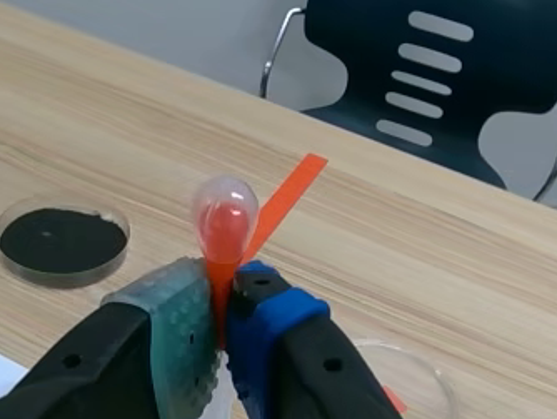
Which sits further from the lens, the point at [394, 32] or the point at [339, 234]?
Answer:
Of the point at [339, 234] and the point at [394, 32], the more remote from the camera is the point at [394, 32].
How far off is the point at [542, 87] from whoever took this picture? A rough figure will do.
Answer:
Looking through the camera, the point at [542, 87] is about 1099 millimetres away.
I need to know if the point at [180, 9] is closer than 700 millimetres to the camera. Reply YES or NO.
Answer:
NO
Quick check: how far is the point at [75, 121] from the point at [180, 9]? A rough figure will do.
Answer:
The estimated distance from the point at [180, 9] to the point at [75, 121] is 900 millimetres.
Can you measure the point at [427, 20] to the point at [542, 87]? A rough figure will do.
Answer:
As the crow flies, the point at [427, 20] to the point at [542, 87] is 223 millimetres.
